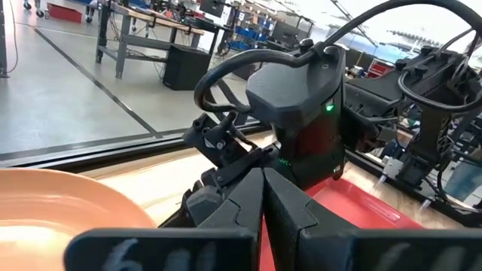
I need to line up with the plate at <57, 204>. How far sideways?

Left: 19.7 centimetres

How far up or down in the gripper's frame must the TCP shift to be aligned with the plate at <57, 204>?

Down: 9.1 centimetres

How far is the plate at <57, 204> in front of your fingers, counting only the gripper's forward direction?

10.8 centimetres

